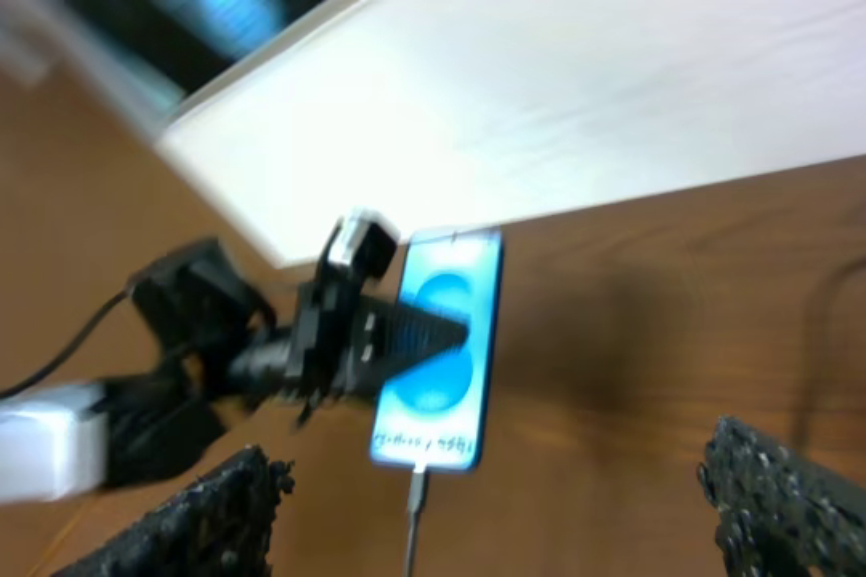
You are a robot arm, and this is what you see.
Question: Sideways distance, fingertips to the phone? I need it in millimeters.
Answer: 26 to the left

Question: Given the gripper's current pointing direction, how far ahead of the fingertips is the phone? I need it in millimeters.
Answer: 188

